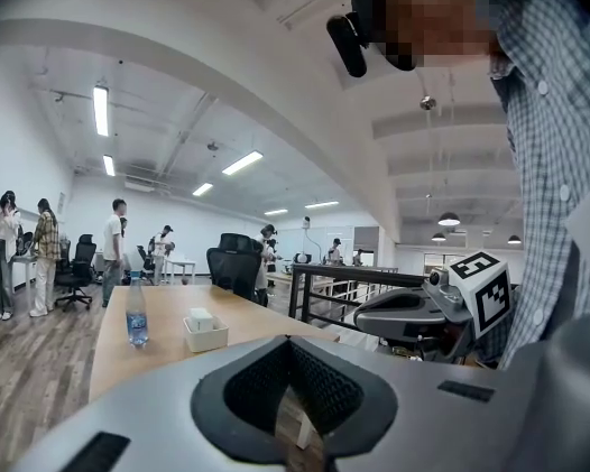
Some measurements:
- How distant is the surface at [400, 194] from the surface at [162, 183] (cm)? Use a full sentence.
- The estimated distance from the surface at [400, 194] to the surface at [162, 183] is 743.6 cm.
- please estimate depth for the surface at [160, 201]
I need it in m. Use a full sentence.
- The distance between the lens and the surface at [160, 201] is 4.709 m.
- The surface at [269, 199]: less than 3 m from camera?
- No
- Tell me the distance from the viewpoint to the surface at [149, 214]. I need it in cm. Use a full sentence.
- From where the picture was taken, the surface at [149, 214] is about 440.5 cm away.
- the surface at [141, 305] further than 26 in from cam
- No
